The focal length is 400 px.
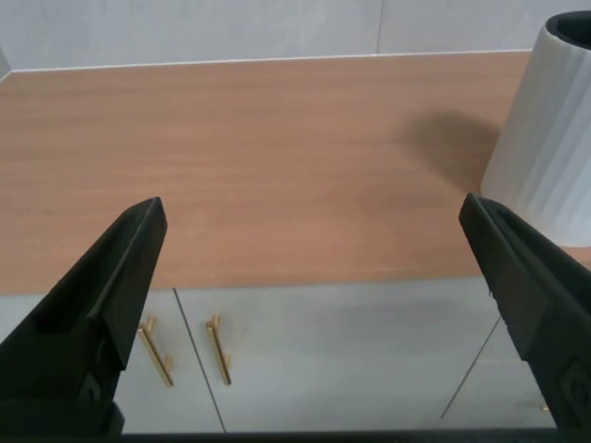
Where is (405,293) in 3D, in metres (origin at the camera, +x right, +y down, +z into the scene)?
(0.121, 0.080, 0.446)

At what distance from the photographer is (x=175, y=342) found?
49.6 centimetres

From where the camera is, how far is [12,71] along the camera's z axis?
81.9 centimetres

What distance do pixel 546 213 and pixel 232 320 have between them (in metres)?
0.358

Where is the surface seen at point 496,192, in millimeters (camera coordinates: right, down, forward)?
(229, -33, 461)

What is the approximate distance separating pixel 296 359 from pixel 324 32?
0.639m

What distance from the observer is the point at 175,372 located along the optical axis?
564 mm

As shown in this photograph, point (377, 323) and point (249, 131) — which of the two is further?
point (249, 131)

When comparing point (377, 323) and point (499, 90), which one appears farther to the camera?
point (499, 90)

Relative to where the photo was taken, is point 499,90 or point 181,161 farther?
point 499,90

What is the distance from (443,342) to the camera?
0.559m

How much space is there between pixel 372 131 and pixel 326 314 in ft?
1.002

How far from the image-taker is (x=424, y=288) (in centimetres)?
44.3

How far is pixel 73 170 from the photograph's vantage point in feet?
1.826

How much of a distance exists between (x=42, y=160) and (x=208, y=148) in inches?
9.65

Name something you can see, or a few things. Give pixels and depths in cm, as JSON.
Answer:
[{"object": "holder", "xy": [589, 135], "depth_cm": 35.7}]

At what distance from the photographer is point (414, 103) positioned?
69.3 cm

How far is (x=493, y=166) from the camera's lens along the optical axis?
0.466 m
